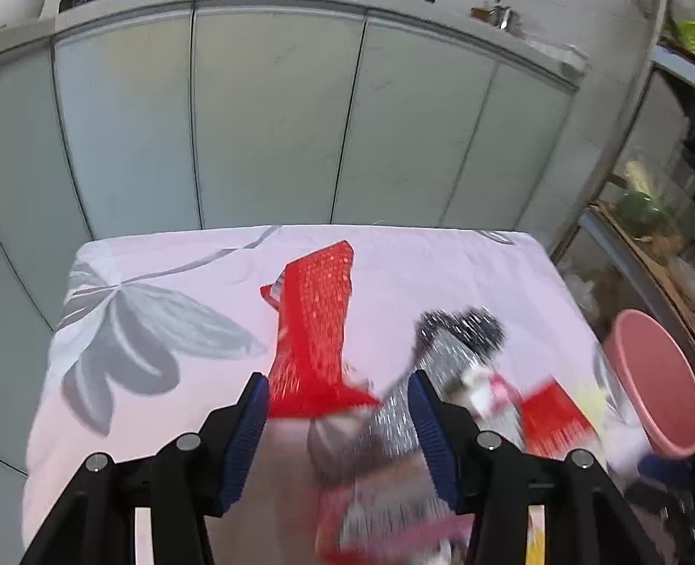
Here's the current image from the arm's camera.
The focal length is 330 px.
From the viewpoint of this photo, the surface at (591,178) is 503 mm away.
The distance from the camera to the surface at (290,135) comes out to 794 mm.
The surface at (471,37) lies at roughly 658 mm from the camera.
Relative to the camera, the surface at (369,433) sits at a depth of 192 mm.
Of the surface at (116,129) and the surface at (83,326), the one sitting further away is the surface at (116,129).
From where the picture was taken, the surface at (383,311) is about 267 mm away.
The segment joining the surface at (290,135) and the surface at (471,37) has a length of 571 mm.
